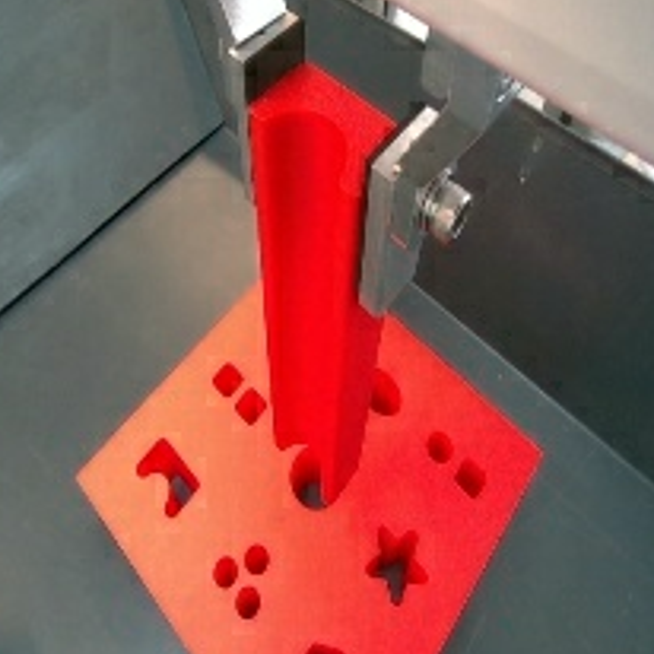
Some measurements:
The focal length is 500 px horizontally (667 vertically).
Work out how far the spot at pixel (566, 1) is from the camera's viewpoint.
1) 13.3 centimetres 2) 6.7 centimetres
2
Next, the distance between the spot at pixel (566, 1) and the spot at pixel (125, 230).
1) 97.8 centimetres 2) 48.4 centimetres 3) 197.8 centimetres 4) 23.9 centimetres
2
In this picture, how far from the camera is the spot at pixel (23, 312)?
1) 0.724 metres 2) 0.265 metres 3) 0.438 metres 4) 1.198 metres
3
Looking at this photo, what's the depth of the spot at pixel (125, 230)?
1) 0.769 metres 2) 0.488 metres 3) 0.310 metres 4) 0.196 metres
2
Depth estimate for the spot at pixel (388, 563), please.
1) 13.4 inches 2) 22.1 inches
1
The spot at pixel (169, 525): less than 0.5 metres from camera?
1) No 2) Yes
2
